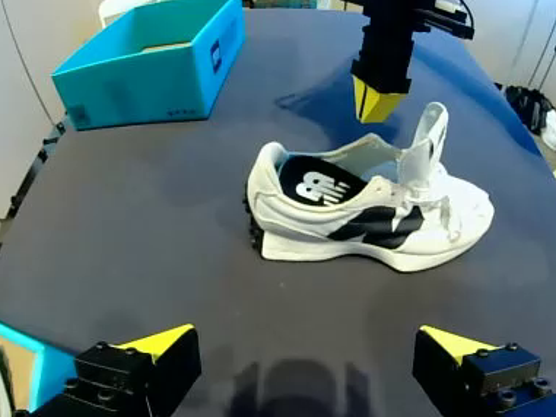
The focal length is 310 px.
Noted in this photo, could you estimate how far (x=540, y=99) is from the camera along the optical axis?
1.63 meters

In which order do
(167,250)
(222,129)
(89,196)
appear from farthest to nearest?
(222,129) > (89,196) > (167,250)

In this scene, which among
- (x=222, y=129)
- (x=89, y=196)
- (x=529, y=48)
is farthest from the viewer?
(x=529, y=48)

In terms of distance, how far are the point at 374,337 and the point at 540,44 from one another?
8.568 feet

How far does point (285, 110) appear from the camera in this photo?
1.671 ft

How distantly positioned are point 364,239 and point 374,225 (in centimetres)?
2.7

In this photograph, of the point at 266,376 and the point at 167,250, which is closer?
the point at 266,376

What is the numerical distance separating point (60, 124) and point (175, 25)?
1789mm

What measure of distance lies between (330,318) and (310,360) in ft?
0.16

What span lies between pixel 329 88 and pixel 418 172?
1.211 feet

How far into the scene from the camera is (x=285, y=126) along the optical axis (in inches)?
18.95

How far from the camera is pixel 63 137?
522 mm

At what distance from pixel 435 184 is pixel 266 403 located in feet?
0.85

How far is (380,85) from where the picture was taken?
0.645 feet

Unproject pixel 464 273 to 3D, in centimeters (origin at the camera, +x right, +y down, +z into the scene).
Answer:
(22.0, 7.7, 31.2)

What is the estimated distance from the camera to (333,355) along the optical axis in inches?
10.73

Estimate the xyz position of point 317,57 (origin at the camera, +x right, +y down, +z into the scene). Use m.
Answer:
(0.082, -0.342, 0.634)

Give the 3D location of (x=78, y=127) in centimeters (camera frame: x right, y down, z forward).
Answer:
(-41.0, -16.4, 51.7)

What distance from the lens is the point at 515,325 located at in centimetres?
26.2

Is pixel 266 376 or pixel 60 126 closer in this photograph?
pixel 266 376

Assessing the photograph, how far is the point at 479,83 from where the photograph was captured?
0.59 meters

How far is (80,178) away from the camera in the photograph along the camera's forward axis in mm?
441

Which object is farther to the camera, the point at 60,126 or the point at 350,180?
the point at 60,126
